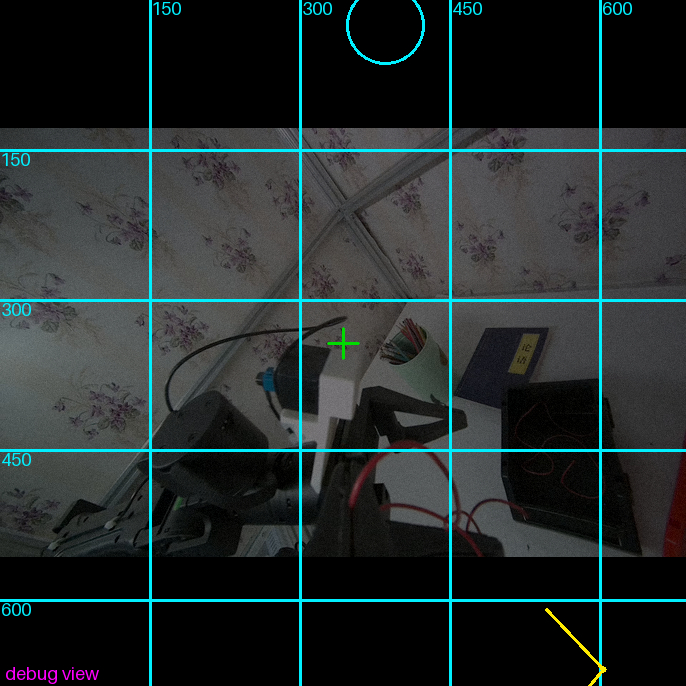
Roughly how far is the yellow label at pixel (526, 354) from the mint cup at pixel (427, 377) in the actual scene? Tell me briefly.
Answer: Roughly 19.9 centimeters.
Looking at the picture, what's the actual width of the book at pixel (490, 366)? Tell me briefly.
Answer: Close to 12.4 centimeters.
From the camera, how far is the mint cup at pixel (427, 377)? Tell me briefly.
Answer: Approximately 50.7 centimeters.
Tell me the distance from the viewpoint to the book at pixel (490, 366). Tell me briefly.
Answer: 52.2 centimeters, roughly.
